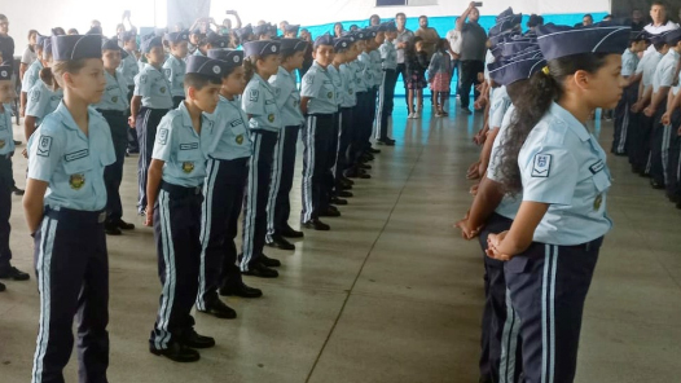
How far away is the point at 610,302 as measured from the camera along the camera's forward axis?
14.7 ft

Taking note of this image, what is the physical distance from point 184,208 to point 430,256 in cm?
246

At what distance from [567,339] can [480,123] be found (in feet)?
35.5

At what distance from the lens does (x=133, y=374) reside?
3.40 metres

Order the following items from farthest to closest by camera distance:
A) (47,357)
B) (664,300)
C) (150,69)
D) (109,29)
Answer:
(109,29) → (150,69) → (664,300) → (47,357)

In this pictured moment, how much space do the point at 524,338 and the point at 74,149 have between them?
1731mm

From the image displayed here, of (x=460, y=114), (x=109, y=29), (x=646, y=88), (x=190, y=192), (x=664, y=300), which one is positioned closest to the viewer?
(x=190, y=192)

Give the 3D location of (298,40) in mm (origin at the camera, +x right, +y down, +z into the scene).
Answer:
(-310, -1114, 5383)

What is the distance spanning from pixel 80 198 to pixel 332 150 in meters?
4.11

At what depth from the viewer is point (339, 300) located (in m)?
4.42

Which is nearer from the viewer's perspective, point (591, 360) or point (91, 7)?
point (591, 360)

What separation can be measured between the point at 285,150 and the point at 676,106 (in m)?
4.02

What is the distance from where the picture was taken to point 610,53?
84.3 inches

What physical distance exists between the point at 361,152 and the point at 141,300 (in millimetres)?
4808

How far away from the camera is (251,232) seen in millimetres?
4818

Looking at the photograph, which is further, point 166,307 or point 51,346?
point 166,307

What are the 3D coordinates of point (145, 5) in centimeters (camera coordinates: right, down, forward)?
(-481, -459, 1805)

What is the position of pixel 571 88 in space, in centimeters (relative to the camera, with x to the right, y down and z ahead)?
(70, -31, 218)

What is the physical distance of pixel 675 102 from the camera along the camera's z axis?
6869mm

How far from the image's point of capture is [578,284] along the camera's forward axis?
7.21 ft

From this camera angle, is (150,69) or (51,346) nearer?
(51,346)

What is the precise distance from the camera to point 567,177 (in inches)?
81.7

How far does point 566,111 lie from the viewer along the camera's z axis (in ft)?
7.09
